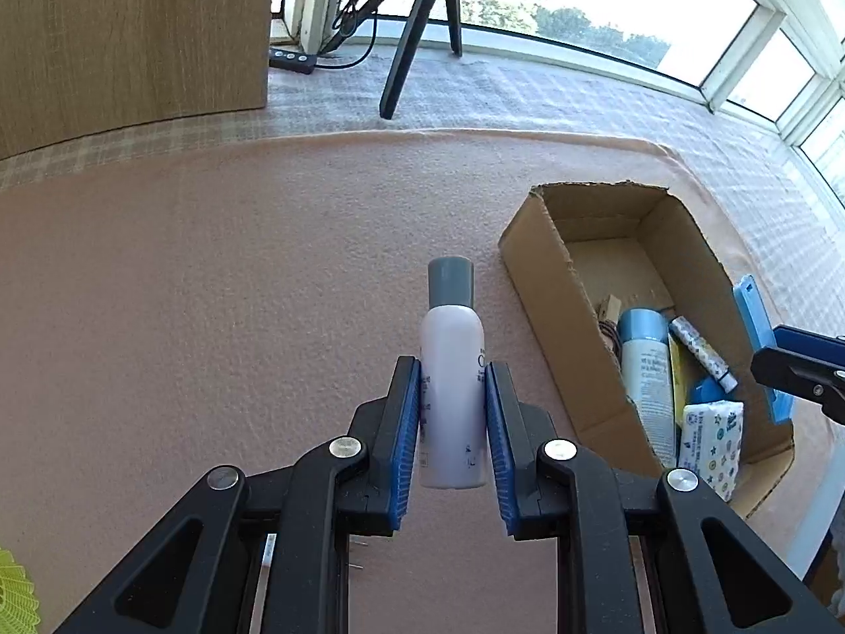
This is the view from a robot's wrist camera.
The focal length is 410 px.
width of the grey cap located at (451,279)?
1.4 centimeters
Give me the depth of the cardboard box.
[1] 33.1 centimeters [2] 18.2 centimeters
[1]
